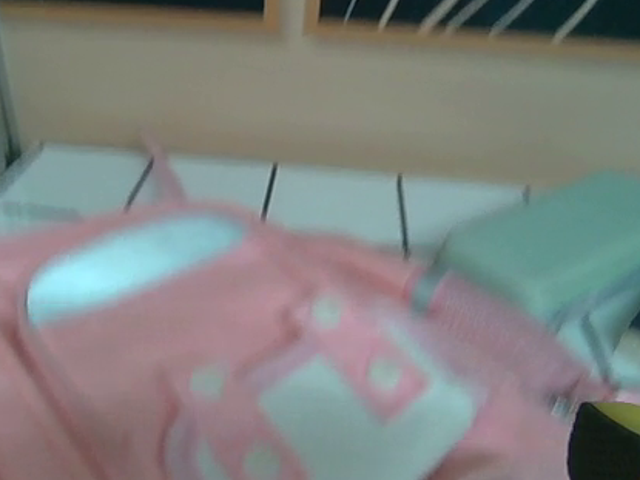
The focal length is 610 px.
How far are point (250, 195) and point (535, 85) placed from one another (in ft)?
0.767

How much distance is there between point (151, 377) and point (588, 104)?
0.410 m

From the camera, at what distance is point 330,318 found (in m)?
0.249

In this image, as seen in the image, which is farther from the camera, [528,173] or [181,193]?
[528,173]

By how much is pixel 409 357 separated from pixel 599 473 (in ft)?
0.483

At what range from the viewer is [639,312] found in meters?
0.363

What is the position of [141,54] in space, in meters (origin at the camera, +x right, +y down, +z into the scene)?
(-0.144, -0.149, 0.473)

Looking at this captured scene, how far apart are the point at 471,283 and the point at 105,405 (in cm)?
20.4

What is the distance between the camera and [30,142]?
516 mm

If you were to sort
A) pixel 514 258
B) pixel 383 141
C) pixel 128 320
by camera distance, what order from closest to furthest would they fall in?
1. pixel 128 320
2. pixel 514 258
3. pixel 383 141

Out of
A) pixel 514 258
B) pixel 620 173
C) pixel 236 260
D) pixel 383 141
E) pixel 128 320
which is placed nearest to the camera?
pixel 128 320

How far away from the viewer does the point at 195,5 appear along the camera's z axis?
45.3cm

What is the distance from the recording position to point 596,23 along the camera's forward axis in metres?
0.452

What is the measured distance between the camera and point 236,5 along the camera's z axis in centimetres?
45.2

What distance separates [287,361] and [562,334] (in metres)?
0.201

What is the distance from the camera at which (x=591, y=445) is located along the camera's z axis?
0.095 meters

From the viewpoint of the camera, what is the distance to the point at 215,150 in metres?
0.512

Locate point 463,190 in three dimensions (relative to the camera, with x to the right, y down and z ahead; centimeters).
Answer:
(11.2, -3.9, 49.0)

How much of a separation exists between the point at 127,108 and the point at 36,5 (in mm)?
106

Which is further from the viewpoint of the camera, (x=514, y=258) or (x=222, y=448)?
(x=514, y=258)

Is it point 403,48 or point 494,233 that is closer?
point 494,233

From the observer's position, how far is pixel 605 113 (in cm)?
48.7

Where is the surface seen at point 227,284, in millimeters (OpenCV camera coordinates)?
(-39, 19, 256)
